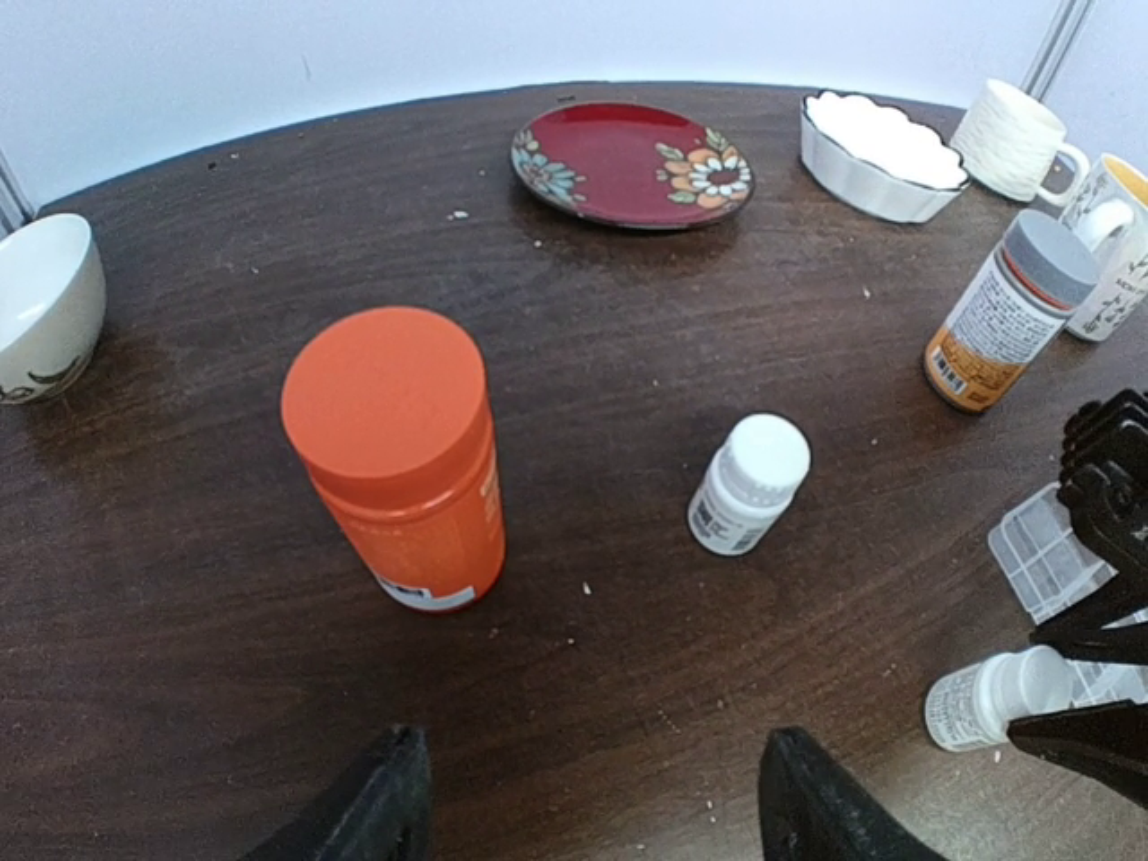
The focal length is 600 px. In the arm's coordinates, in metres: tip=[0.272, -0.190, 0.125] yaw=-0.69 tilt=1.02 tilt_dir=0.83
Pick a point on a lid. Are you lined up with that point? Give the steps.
Lid: at (384, 395)
Spot straight below the gripper: (566, 785)
Offset right in the image: about -0.051 m
Offset up in the image: about 0.079 m
Image right, in the arm's axes = (cos(yaw), sin(yaw)) = (cos(-0.69), sin(-0.69)) = (0.771, -0.637)
Image up, in the arm's axes = (-sin(yaw), cos(yaw)) = (0.637, 0.771)
Move = offset right * image right + offset up * image up = -0.051 * (0.771, -0.637) + 0.079 * (0.637, 0.771) = (0.011, 0.093) m
Target = tip + move = (0.272, -0.190) + (0.011, 0.093) = (0.283, -0.097) m
Distance to move = sqrt(0.011^2 + 0.093^2) = 0.094 m
Lined up (within 0.02 m)? 0.094 >= 0.02, so no
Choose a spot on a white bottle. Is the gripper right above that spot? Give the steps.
White bottle: at (756, 474)
Spot straight below the gripper: (566, 785)
Offset right in the image: about 0.057 m
Offset up in the image: about 0.093 m
Image right, in the arm's axes = (cos(yaw), sin(yaw)) = (cos(-0.69), sin(-0.69)) = (0.771, -0.637)
Image up, in the arm's axes = (-sin(yaw), cos(yaw)) = (0.637, 0.771)
Move = offset right * image right + offset up * image up = 0.057 * (0.771, -0.637) + 0.093 * (0.637, 0.771) = (0.103, 0.035) m
Target = tip + move = (0.272, -0.190) + (0.103, 0.035) = (0.375, -0.155) m
Distance to move = sqrt(0.103^2 + 0.035^2) = 0.109 m
Lined up (within 0.02 m)? 0.109 >= 0.02, so no
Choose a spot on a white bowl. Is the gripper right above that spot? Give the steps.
White bowl: at (74, 291)
Spot straight below the gripper: (566, 785)
Offset right in the image: about -0.255 m
Offset up in the image: about 0.176 m
Image right, in the arm's axes = (cos(yaw), sin(yaw)) = (cos(-0.69), sin(-0.69)) = (0.771, -0.637)
Image up, in the arm's axes = (-sin(yaw), cos(yaw)) = (0.637, 0.771)
Move = offset right * image right + offset up * image up = -0.255 * (0.771, -0.637) + 0.176 * (0.637, 0.771) = (-0.084, 0.298) m
Target = tip + move = (0.272, -0.190) + (-0.084, 0.298) = (0.188, 0.108) m
Distance to move = sqrt((-0.084)^2 + 0.298^2) = 0.310 m
Lined up (within 0.02 m)? 0.310 >= 0.02, so no
